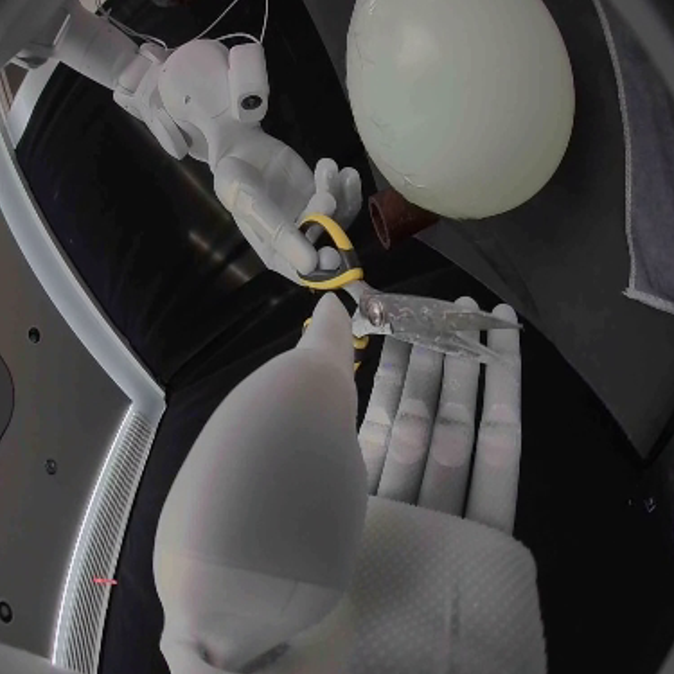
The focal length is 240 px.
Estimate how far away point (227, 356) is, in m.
1.383
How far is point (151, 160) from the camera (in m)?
0.839
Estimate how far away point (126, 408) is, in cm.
125.6
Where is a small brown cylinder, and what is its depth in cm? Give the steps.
Location: (392, 220)
Opposite edges: (387, 189), (412, 235)
Size in pixels = sqrt((412 - 387)**2 + (235 - 189)**2) = 52 px
True size ~ 7.5 cm
Depth = focal length * true size / size in pixels = 240 * 7.5 / 52 = 34.6 cm
